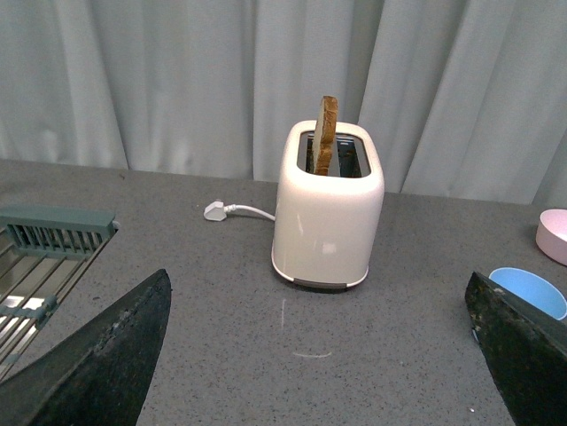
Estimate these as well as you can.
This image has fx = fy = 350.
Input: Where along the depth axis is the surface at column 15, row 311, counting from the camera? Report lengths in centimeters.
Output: about 46.8 cm
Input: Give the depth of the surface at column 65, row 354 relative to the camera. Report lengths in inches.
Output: about 2.6 in
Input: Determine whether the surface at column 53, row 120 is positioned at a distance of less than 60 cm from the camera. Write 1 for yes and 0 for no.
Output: 0
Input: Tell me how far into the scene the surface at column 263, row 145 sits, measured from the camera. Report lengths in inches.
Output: about 27.0 in
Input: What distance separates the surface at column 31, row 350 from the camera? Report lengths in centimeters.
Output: about 39.1 cm
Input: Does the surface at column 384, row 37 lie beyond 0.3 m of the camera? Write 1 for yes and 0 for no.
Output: 1
